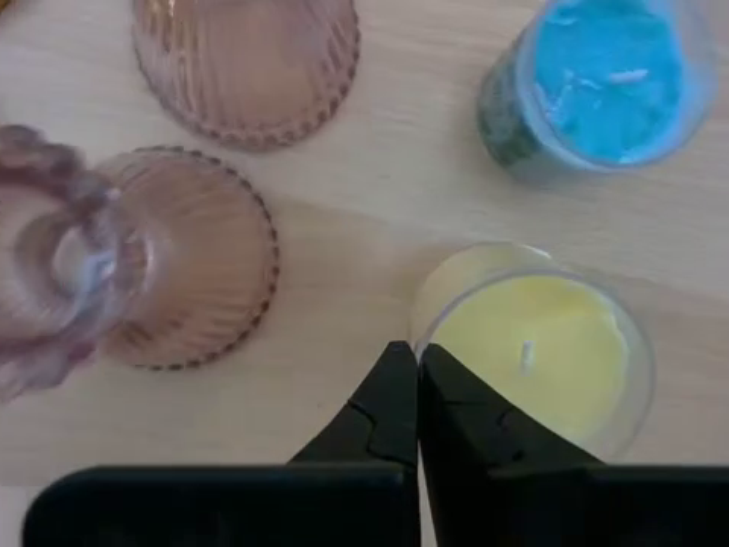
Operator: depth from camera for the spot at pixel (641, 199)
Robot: approximately 0.234 m
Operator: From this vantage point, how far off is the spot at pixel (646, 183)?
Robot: approximately 0.235 m
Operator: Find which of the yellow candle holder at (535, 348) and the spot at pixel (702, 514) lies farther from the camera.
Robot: the yellow candle holder at (535, 348)
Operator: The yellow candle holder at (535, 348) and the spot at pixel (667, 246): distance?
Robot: approximately 0.096 m
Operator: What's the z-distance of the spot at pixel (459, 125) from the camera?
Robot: approximately 0.223 m
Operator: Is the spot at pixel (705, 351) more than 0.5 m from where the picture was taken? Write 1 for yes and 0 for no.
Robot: 0
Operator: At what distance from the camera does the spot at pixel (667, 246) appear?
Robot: approximately 0.234 m
